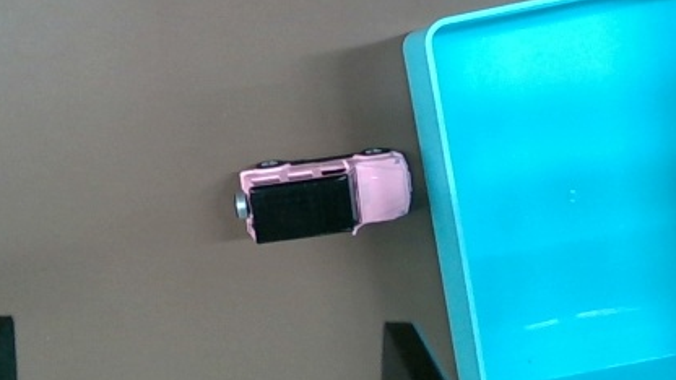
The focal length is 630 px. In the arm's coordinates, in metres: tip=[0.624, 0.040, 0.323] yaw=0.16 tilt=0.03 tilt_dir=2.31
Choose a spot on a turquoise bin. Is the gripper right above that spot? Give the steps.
Turquoise bin: pixel (590, 117)
Spot straight below the gripper: (236, 143)
Offset right in the image ≈ 0.277 m
Offset up in the image ≈ 0.017 m
Image right, in the arm's axes = (cos(yaw), sin(yaw)) = (cos(0.16), sin(0.16)) = (0.987, 0.159)
Image up, in the arm's axes = (-sin(yaw), cos(yaw)) = (-0.159, 0.987)
Move = offset right * image right + offset up * image up = 0.277 * (0.987, 0.159) + 0.017 * (-0.159, 0.987) = (0.271, 0.061) m
Goal = tip + move = (0.624, 0.040) + (0.271, 0.061) = (0.895, 0.101) m
Distance to move = sqrt(0.271^2 + 0.061^2) = 0.278 m
Lined up (within 0.02 m)? 0.278 >= 0.02, so no
